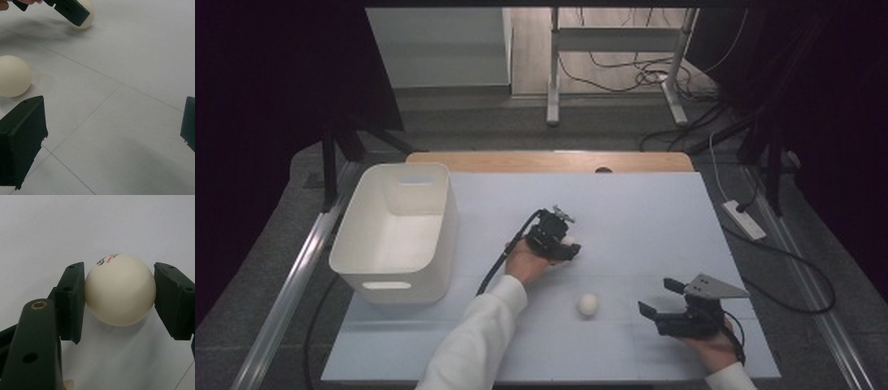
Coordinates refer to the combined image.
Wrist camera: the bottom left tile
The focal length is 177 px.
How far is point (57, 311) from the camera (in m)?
0.077
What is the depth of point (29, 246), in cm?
12.6
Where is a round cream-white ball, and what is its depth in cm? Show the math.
Position in the image: (119, 289)
Endpoints: (120, 254), (120, 326)
Size in the image = 326 - 254 = 72 px
Physical size ≈ 3.5 cm
Depth = focal length * physical size / size in the image = 177 * 3.5 / 72 = 8.6 cm
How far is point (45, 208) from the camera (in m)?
0.138
